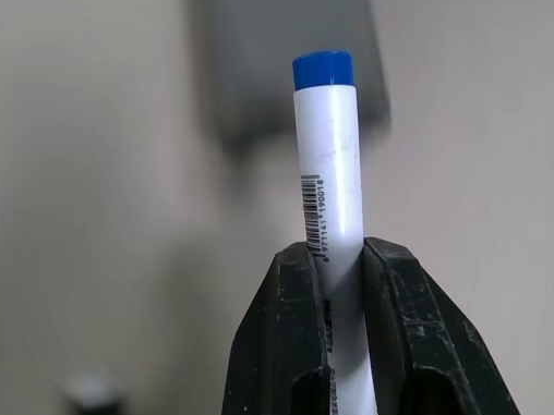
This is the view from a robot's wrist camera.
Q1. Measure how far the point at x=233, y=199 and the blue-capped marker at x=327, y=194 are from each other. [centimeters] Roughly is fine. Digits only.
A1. 8

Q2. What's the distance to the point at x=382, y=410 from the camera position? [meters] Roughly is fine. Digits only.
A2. 0.07

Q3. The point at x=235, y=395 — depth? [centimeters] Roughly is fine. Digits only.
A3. 6

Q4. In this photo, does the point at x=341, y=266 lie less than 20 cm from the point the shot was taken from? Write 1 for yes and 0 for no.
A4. 1

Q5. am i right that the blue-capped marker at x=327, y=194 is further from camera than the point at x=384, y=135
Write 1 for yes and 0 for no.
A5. 0

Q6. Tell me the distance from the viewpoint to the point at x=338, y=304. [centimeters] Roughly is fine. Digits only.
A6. 9

